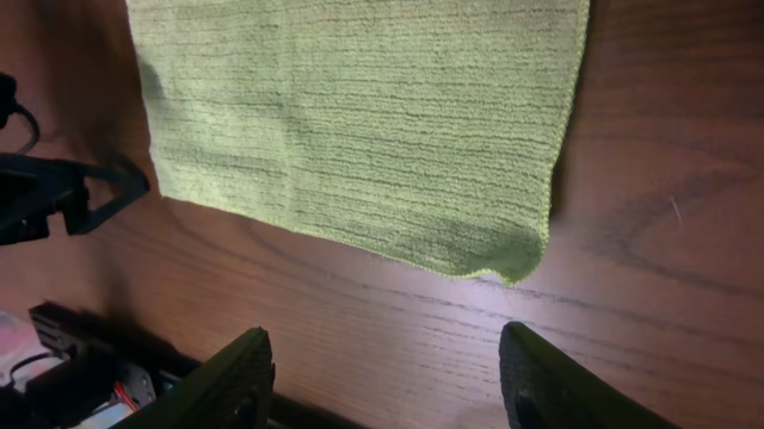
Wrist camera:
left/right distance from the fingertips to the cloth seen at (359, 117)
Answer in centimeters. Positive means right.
-1.1
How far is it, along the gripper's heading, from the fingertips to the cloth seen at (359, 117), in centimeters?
14.5
